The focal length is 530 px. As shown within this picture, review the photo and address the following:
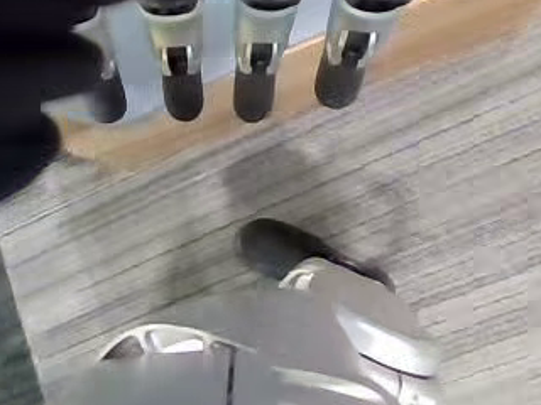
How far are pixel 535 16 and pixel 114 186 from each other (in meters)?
0.52

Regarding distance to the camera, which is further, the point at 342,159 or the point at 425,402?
the point at 342,159

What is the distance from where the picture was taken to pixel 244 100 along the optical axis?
219 millimetres

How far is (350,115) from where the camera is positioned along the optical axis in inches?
25.72

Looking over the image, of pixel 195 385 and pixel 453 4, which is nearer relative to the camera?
pixel 195 385

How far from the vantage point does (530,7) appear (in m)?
0.57

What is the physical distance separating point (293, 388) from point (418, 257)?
528 mm

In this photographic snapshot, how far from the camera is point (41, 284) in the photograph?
643mm

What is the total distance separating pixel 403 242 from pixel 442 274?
5.2cm

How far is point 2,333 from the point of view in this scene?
64.2cm

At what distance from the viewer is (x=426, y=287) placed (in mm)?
639

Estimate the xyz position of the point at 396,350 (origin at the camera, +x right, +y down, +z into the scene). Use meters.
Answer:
(0.063, 0.076, 0.298)

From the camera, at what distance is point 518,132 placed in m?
0.64

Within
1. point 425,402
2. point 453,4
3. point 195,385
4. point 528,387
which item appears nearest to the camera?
point 195,385

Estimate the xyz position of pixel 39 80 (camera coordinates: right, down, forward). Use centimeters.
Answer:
(-3.1, -1.6, 6.6)

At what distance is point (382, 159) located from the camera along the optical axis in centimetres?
64.5

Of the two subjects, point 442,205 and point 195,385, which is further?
point 442,205

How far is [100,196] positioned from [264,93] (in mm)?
483

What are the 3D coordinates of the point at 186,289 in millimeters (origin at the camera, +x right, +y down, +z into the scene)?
(-103, 106, 647)

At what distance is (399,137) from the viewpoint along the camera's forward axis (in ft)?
2.12

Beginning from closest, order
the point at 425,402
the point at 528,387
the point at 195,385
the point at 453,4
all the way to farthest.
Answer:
the point at 195,385, the point at 425,402, the point at 453,4, the point at 528,387

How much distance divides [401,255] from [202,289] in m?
0.23

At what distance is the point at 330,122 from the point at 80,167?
31.9 centimetres
